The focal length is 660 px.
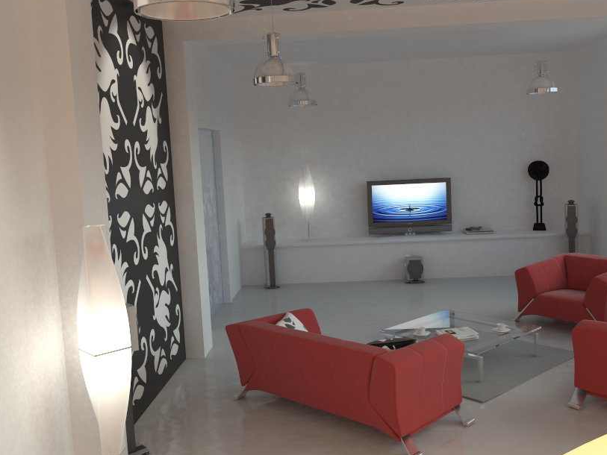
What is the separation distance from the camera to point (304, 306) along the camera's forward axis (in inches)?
358

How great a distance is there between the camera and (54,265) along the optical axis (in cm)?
412

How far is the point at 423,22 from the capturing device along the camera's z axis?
6485mm

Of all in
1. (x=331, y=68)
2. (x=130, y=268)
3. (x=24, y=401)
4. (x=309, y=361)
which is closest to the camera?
(x=24, y=401)

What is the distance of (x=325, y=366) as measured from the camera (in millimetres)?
4903

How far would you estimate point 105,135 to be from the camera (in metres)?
5.04

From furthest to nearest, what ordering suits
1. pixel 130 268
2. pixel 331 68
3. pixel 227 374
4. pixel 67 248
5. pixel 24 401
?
pixel 331 68
pixel 227 374
pixel 130 268
pixel 67 248
pixel 24 401

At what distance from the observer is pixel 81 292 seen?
3875mm

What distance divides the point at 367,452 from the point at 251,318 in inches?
162

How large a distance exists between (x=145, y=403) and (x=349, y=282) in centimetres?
530

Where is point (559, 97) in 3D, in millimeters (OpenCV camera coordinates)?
(4144, -2108, 10603)

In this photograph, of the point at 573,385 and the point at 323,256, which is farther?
the point at 323,256

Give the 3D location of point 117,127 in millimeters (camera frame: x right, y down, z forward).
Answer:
(-1481, -801, 5298)

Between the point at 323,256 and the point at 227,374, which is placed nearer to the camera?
the point at 227,374

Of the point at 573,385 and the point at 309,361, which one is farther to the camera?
the point at 573,385

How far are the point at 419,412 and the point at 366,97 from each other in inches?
276

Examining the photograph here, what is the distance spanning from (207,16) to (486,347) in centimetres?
434

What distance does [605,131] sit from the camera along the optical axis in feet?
30.9

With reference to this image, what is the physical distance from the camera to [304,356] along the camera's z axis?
16.5 feet

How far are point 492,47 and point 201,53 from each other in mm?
4287

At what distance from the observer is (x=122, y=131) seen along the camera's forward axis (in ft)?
17.7

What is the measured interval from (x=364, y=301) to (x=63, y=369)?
18.1 ft

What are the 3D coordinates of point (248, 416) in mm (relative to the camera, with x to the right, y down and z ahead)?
(-452, 1550, 5457)
